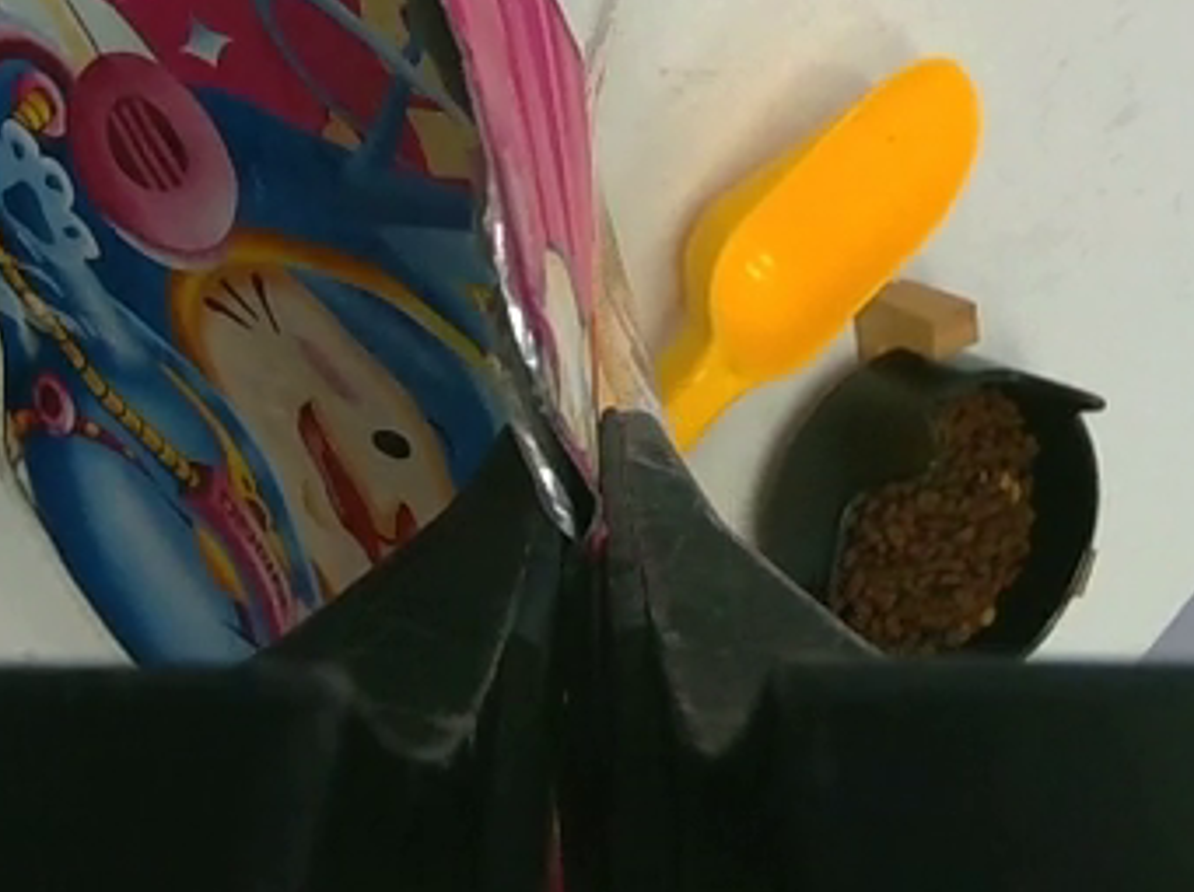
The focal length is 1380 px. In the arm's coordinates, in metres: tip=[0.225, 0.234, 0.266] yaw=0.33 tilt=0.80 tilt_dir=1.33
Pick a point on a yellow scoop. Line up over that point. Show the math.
Yellow scoop: pixel (796, 246)
Where the gripper would land: (125, 136)
Offset right in the picture ≈ 0.198 m
Offset up in the picture ≈ -0.043 m
Picture right, in the arm's axes = (cos(yaw), sin(yaw)) = (cos(0.33), sin(0.33)) = (0.946, 0.324)
Picture up, in the arm's axes = (-sin(yaw), cos(yaw)) = (-0.324, 0.946)
Move = offset right × picture right + offset up × picture up = 0.198 × (0.946, 0.324) + (-0.043) × (-0.324, 0.946) = (0.201, 0.023) m
Goal = tip + move = (0.225, 0.234) + (0.201, 0.023) = (0.426, 0.257) m
Length of the move = √(0.201² + 0.023²) = 0.202 m
Lined up already (within 0.02 m)? 0.202 ≥ 0.02, so no
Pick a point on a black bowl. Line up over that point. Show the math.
Black bowl: pixel (866, 439)
Where the gripper would land: (125, 136)
Offset right in the picture ≈ 0.228 m
Offset up in the picture ≈ -0.113 m
Picture right, in the arm's axes = (cos(yaw), sin(yaw)) = (cos(0.33), sin(0.33)) = (0.946, 0.324)
Picture up, in the arm's axes = (-sin(yaw), cos(yaw)) = (-0.324, 0.946)
Move = offset right × picture right + offset up × picture up = 0.228 × (0.946, 0.324) + (-0.113) × (-0.324, 0.946) = (0.252, -0.033) m
Goal = tip + move = (0.225, 0.234) + (0.252, -0.033) = (0.477, 0.201) m
Length of the move = √(0.252² + (-0.033)²) = 0.254 m
Lined up already (within 0.02 m)? 0.254 ≥ 0.02, so no
